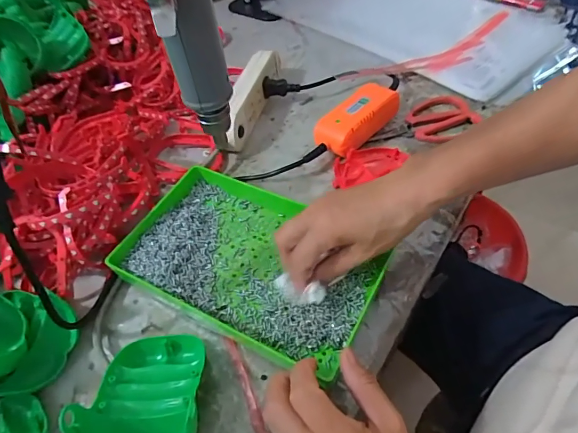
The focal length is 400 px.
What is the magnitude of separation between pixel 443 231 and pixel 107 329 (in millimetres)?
353

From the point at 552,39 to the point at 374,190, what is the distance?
0.495 meters

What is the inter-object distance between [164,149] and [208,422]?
0.362 meters

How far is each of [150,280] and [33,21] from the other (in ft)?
1.594

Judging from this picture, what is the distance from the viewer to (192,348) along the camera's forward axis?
0.354m

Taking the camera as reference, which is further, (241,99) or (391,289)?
(241,99)

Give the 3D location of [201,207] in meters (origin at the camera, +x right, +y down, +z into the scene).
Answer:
(-0.097, -0.010, 0.448)

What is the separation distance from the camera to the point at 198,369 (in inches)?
12.73

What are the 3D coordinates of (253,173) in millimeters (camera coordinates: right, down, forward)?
(-45, -54, 504)

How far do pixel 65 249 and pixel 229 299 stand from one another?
0.516 ft

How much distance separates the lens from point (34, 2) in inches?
24.11

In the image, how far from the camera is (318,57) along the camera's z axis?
2.175ft

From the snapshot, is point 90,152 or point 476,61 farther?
point 476,61

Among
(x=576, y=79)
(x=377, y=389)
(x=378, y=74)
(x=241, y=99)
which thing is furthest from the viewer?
(x=378, y=74)

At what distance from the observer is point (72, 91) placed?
54.9 cm

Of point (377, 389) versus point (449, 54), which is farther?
point (449, 54)

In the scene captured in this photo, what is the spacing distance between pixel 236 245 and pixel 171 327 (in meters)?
0.101

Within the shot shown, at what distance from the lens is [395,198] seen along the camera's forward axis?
0.315 m

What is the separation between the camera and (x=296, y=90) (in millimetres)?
568

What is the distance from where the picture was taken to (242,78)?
54.8cm

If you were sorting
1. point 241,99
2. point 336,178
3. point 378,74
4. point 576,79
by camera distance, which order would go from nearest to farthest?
point 576,79 < point 336,178 < point 241,99 < point 378,74

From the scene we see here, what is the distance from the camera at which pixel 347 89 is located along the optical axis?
585 mm

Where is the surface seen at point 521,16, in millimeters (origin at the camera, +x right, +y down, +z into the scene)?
(377, -325, 654)
